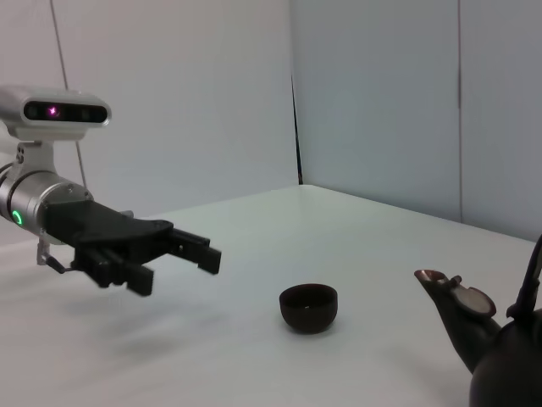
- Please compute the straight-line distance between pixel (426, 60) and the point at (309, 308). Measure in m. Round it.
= 0.43
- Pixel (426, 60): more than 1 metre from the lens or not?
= Nope.
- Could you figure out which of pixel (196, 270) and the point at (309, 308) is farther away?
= pixel (196, 270)
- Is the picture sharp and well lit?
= The light is even and fairly bright, but the image is a little soft.
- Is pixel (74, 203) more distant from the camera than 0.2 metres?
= Yep.
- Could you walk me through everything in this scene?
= A robot arm with a black two-fingered gripper and a camera mounted on top reaches in from the left over a white table. A small dark cup or bowl sits near the middle, and part of a dark pot-like object with a spout is at the lower right. Pale panels stand behind the table.
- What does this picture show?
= It shows a robot gripper over a white table with a small dark cup and part of a dark spouted vessel.
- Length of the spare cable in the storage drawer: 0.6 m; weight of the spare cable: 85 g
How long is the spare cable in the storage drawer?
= 0.6 m
